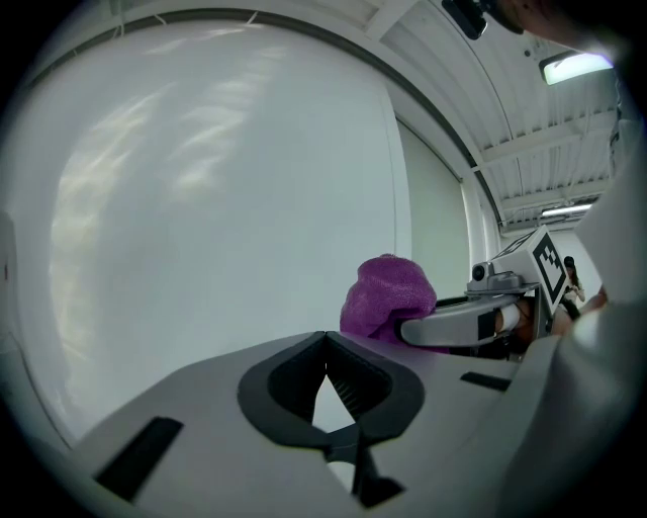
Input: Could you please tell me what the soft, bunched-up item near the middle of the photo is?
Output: It looks like a bunched-up purple cloth.
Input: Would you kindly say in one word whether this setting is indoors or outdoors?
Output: Indoors
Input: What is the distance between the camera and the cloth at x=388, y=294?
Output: ~99 mm
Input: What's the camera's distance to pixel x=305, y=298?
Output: ~349 mm
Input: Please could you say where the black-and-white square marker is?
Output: On the boxy device at the right
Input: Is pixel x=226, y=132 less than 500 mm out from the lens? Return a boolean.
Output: true
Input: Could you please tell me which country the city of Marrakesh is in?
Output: Morocco
